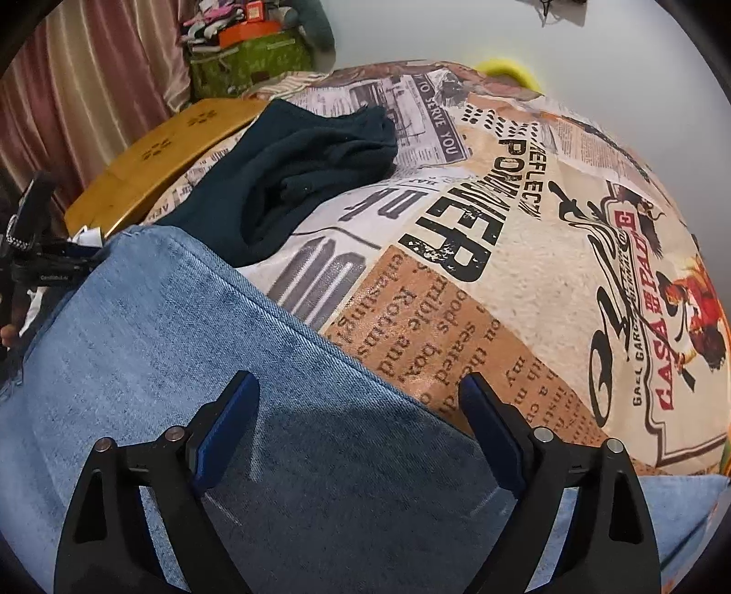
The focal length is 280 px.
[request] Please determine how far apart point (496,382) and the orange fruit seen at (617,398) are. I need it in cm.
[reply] This image doesn't seem to have an orange fruit in it.
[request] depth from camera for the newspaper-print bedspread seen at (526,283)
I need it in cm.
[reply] 13.0cm
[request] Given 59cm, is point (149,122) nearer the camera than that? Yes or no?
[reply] no
